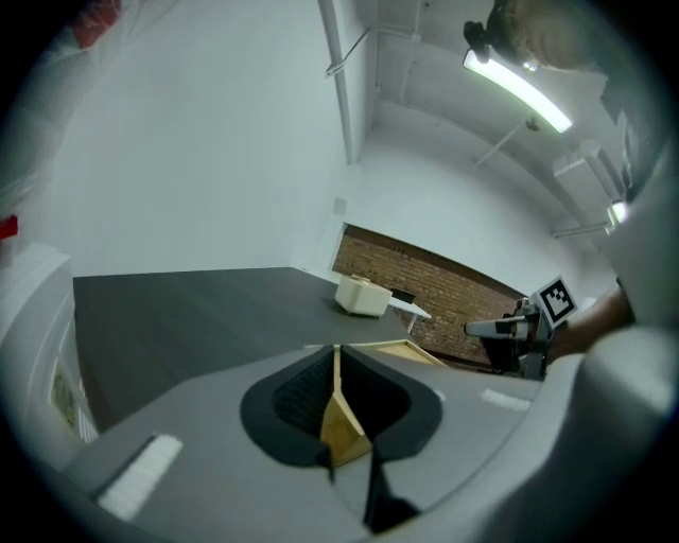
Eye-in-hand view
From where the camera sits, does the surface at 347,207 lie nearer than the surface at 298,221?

nope

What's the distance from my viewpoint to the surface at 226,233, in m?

0.53

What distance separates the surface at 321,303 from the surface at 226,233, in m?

0.45

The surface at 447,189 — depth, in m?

1.74

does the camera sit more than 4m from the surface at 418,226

nope

